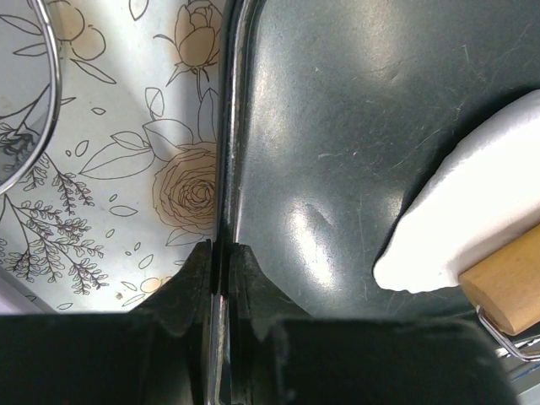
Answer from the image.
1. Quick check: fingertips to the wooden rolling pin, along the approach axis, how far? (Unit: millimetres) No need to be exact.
11
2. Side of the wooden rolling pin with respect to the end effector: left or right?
right
